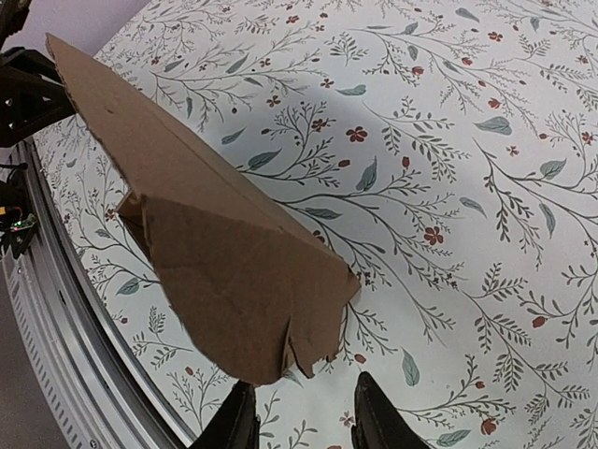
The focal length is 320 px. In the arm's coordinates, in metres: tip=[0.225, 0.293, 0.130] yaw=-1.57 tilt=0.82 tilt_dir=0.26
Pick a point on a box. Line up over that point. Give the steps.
Box: pixel (234, 282)
Going straight down, the gripper lands at: (353, 358)
Error right in the picture ≈ -0.002 m
Error up in the picture ≈ 0.028 m
Picture right, in the arm's axes = (cos(yaw), sin(yaw)) = (cos(-1.57), sin(-1.57)) = (0.001, -1.000)
Picture up, in the arm's axes = (-sin(yaw), cos(yaw)) = (1.000, 0.001)
Move = error right · picture right + error up · picture up = -0.002 · (0.001, -1.000) + 0.028 · (1.000, 0.001) = (0.028, 0.002) m
Target = tip + move = (0.225, 0.293) + (0.028, 0.002) = (0.253, 0.295) m
Distance to move = √(0.028² + 0.002²) = 0.028 m
Lined up before the move (within 0.02 m)? 0.028 ≥ 0.02, so no
